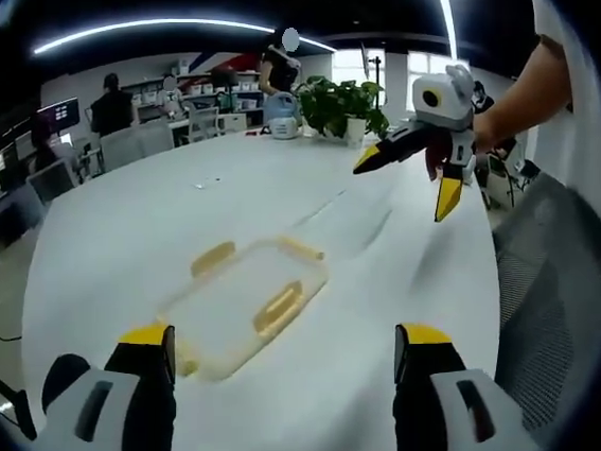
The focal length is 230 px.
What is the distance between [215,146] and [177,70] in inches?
210.92

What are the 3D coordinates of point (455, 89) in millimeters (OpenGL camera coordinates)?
(190, 164, -186)

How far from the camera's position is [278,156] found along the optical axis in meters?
0.675

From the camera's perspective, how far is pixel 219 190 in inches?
17.77

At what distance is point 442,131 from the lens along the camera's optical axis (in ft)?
0.777

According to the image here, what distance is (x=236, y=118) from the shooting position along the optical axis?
281.2 centimetres

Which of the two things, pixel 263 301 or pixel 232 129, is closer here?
pixel 263 301

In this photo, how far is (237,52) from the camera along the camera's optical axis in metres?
4.376

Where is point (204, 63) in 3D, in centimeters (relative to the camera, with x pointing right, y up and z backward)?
(-242.9, 413.9, -422.0)

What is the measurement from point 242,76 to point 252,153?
17.407ft

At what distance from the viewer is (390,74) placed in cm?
455.6

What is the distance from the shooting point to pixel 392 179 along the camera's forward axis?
52.6 cm

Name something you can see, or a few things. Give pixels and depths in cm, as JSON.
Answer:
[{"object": "container", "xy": [244, 305], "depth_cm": 21.0}]

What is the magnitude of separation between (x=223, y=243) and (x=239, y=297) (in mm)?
61

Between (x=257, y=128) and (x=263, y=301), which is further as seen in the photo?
(x=257, y=128)

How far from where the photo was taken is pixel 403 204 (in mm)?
409

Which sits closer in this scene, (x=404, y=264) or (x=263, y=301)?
(x=263, y=301)

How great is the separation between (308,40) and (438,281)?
631.2cm
